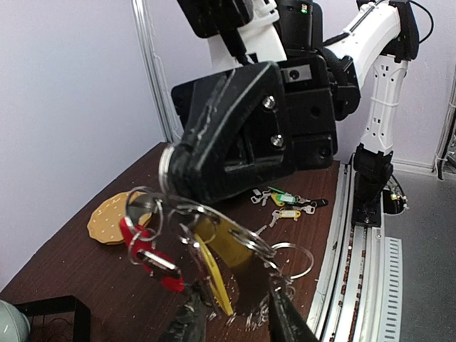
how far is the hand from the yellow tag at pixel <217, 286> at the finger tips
0.016 m
